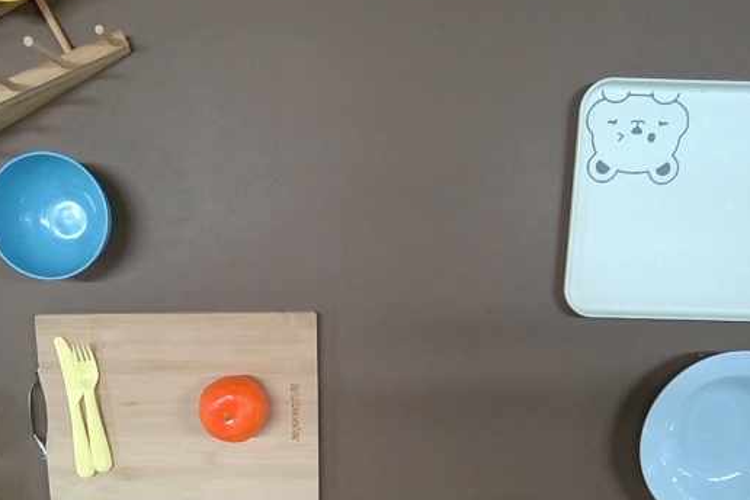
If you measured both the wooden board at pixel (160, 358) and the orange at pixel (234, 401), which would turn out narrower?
the orange
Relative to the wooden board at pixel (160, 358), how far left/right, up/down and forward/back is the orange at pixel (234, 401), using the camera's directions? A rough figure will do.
right: 10cm, down: 4cm and back: 5cm
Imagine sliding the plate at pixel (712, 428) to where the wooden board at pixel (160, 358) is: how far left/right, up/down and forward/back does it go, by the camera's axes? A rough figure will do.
left: 66cm, up: 9cm and back: 1cm
